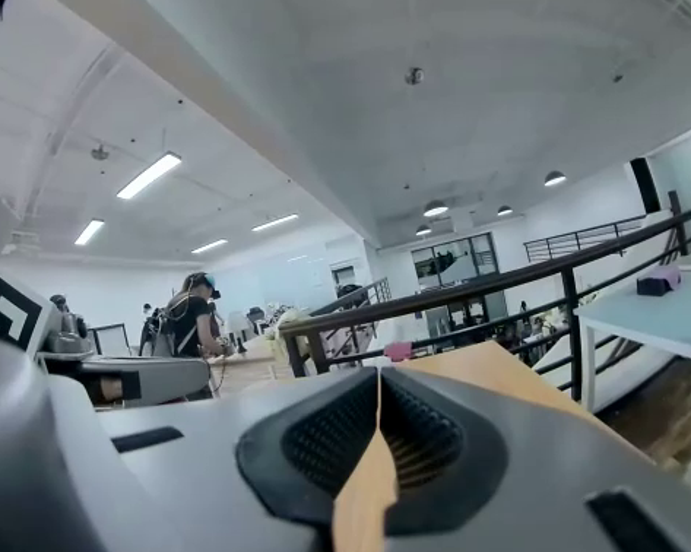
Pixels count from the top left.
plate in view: NO
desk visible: YES
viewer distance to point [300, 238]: 5.77 meters
